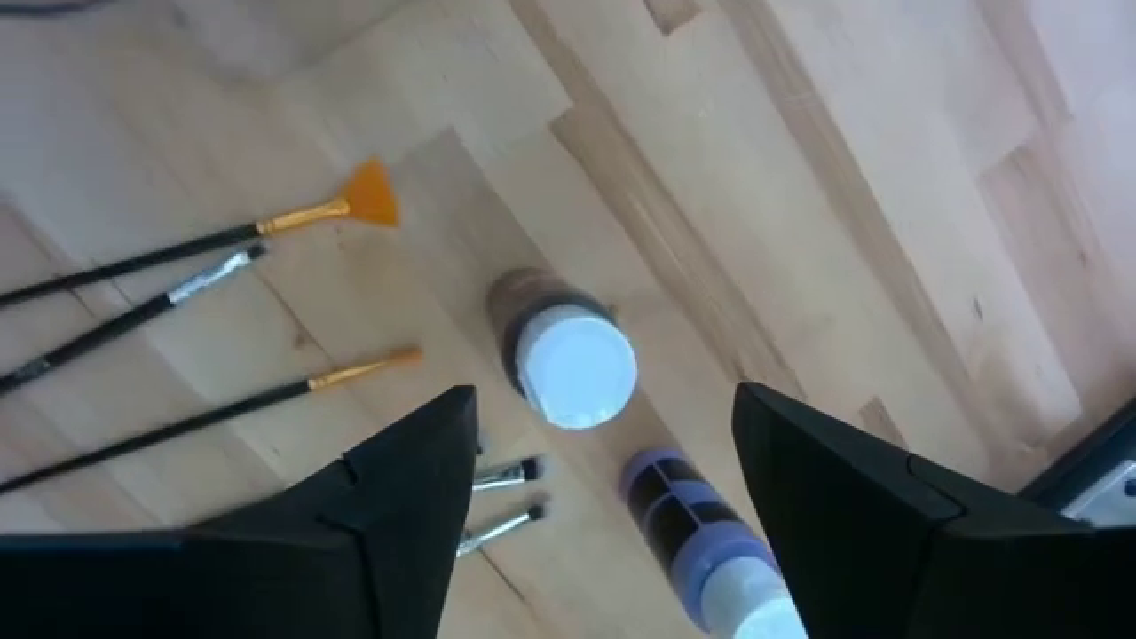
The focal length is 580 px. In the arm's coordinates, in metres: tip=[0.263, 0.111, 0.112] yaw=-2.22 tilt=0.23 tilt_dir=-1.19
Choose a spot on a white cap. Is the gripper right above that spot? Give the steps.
White cap: at (567, 362)
Spot straight below the gripper: (597, 378)
Offset right in the picture: about -0.007 m
Offset up in the picture: about 0.004 m
Picture right, in the arm's axes = (cos(yaw), sin(yaw)) = (cos(-2.22), sin(-2.22)) = (-0.605, -0.797)
Picture up, in the arm's axes = (-sin(yaw), cos(yaw)) = (0.797, -0.605)
Move = offset right * picture right + offset up * picture up = -0.007 * (-0.605, -0.797) + 0.004 * (0.797, -0.605) = (0.007, 0.003) m
Target = tip + move = (0.263, 0.111) + (0.007, 0.003) = (0.270, 0.114) m
Distance to move = sqrt(0.007^2 + 0.003^2) = 0.008 m
Lined up (within 0.02 m)? 0.008 < 0.02, so yes
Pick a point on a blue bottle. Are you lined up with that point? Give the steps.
Blue bottle: at (700, 529)
Spot straight below the gripper: (597, 378)
Offset right in the picture: about 0.042 m
Offset up in the picture: about -0.064 m
Picture right, in the arm's axes = (cos(yaw), sin(yaw)) = (cos(-2.22), sin(-2.22)) = (-0.605, -0.797)
Picture up, in the arm's axes = (-sin(yaw), cos(yaw)) = (0.797, -0.605)
Move = offset right * picture right + offset up * picture up = 0.042 * (-0.605, -0.797) + (-0.064) * (0.797, -0.605) = (-0.076, 0.005) m
Target = tip + move = (0.263, 0.111) + (-0.076, 0.005) = (0.187, 0.116) m
Distance to move = sqrt((-0.076)^2 + 0.005^2) = 0.076 m
Lined up (within 0.02 m)? 0.076 >= 0.02, so no
